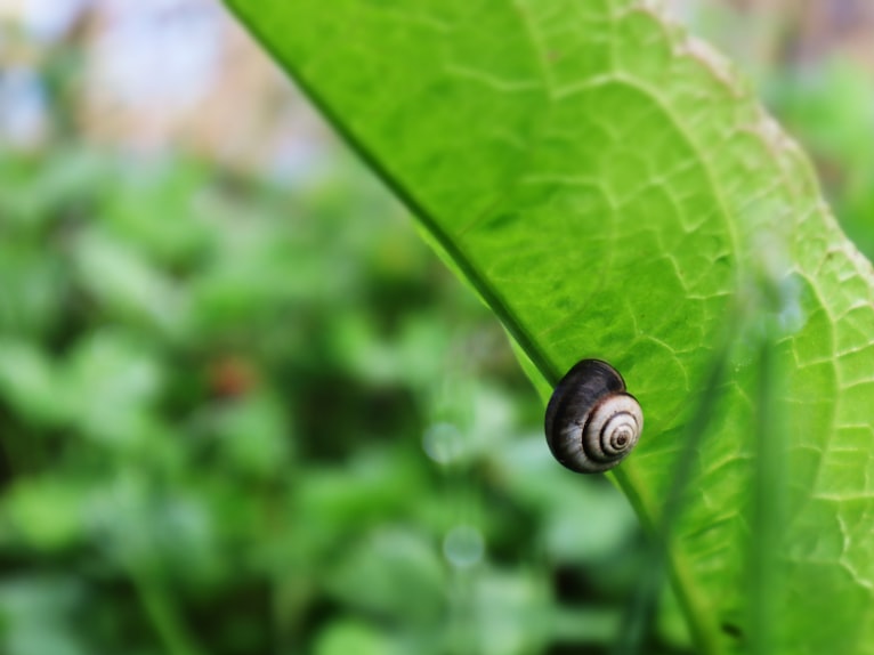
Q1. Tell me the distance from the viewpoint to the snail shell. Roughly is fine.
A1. Roughly 0.21 m.

